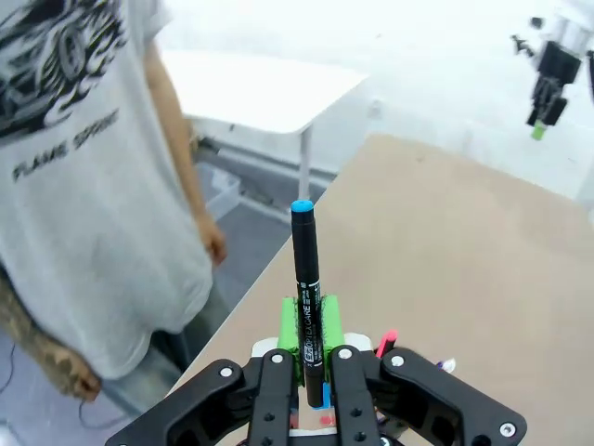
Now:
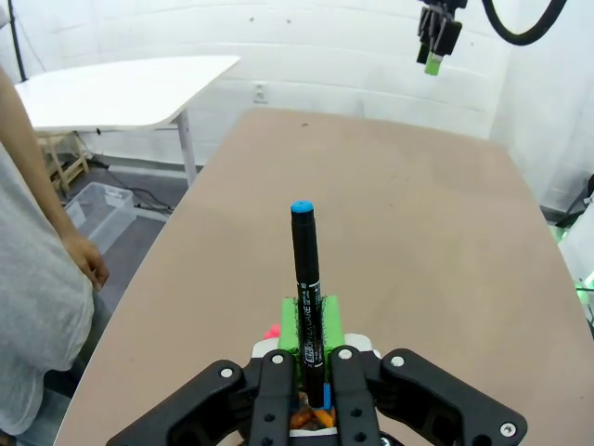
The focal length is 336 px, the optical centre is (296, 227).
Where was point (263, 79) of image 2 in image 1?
[381, 96]
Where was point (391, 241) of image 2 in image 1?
[478, 277]
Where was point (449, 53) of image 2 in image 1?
[553, 124]
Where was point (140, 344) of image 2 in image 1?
[267, 320]
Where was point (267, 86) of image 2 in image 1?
[384, 103]
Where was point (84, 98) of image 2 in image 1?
[217, 91]
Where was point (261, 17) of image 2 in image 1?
[385, 37]
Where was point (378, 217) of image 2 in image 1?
[471, 255]
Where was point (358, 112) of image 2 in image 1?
[465, 144]
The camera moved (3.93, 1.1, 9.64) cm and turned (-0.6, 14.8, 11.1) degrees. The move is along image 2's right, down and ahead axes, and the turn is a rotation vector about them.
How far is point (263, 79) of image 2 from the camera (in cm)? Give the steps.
Match in image 1: (381, 96)
Lens distortion: too large to triangulate
Depth ≈ 159.2 cm
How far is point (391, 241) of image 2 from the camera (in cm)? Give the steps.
Match in image 1: (478, 277)
Lens distortion: too large to triangulate
Depth ≈ 42.1 cm
